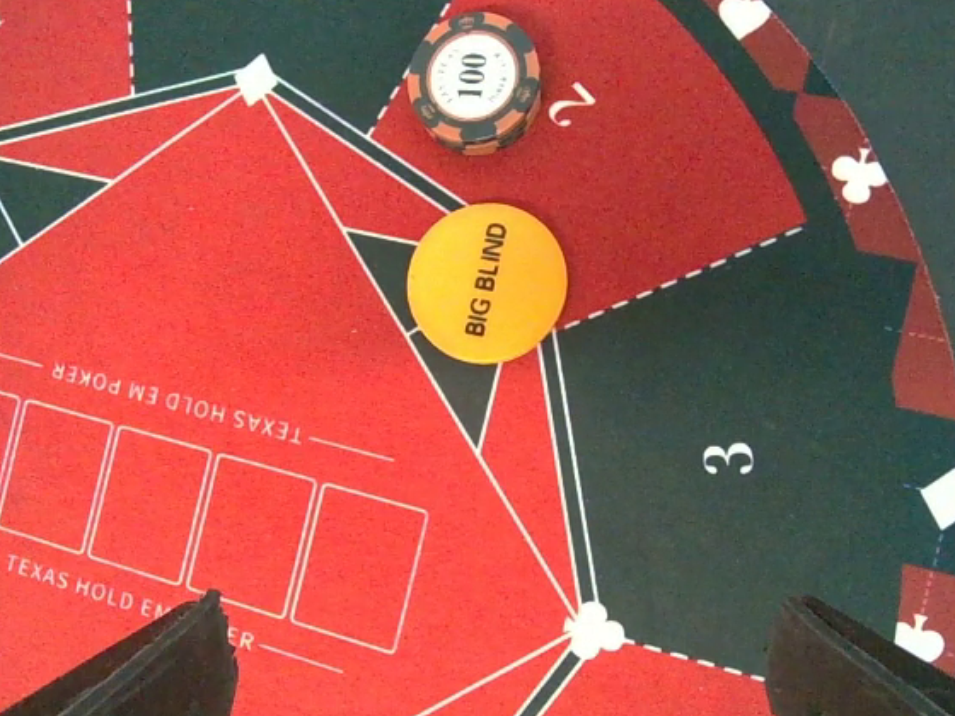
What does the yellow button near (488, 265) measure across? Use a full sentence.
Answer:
The span of the yellow button near (488, 265) from edge to edge is 4.8 cm.
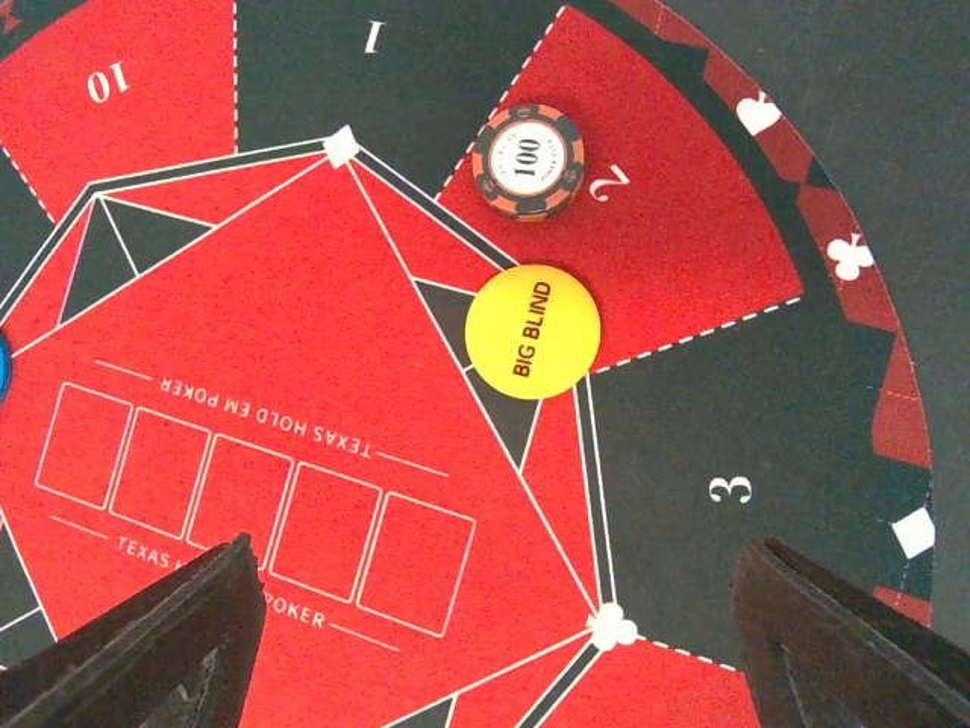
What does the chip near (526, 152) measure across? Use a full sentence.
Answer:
The span of the chip near (526, 152) from edge to edge is 3.9 cm.
